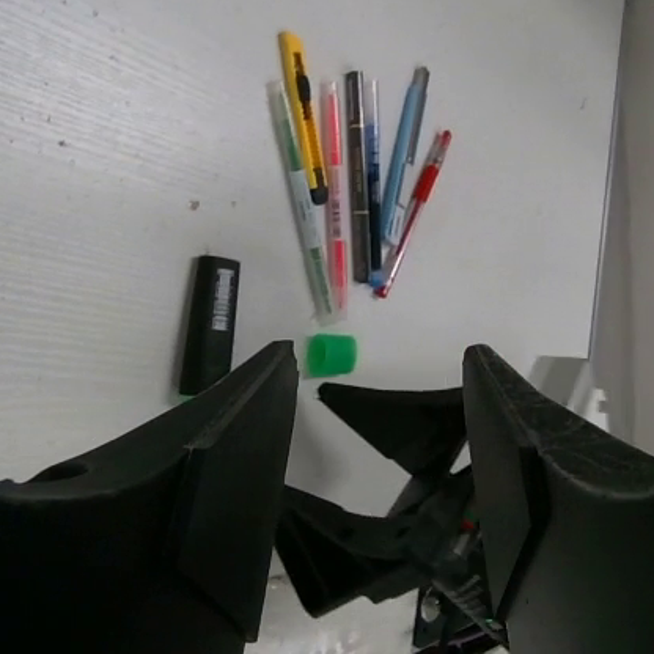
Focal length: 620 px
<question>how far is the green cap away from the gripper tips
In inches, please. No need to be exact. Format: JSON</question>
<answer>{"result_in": 10}</answer>
